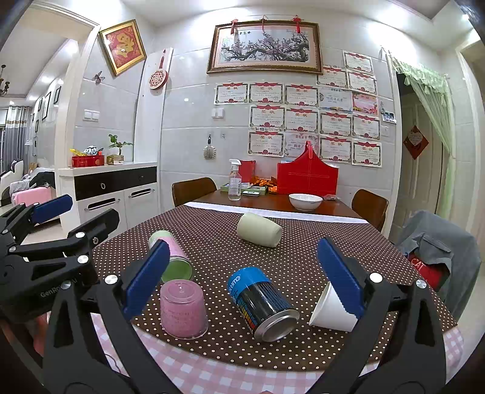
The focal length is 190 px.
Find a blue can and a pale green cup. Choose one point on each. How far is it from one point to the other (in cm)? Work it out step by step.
Blue can: at (262, 303), depth ≈ 19.9 cm
Pale green cup: at (259, 229), depth ≈ 47.1 cm
Gap across the image ≈ 3.9 cm
Depth gap = 47.1 − 19.9 = 27.2 cm
Total distance = √(gap across the image² + depth gap²) = √(3.9² + 27.2²) = 27.5 cm
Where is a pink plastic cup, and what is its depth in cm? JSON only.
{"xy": [182, 308], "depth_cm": 17.9}
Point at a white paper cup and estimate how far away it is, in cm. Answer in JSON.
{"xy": [331, 310], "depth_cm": 18.5}
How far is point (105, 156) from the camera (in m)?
1.147
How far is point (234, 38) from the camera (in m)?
1.301
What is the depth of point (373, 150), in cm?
121.8
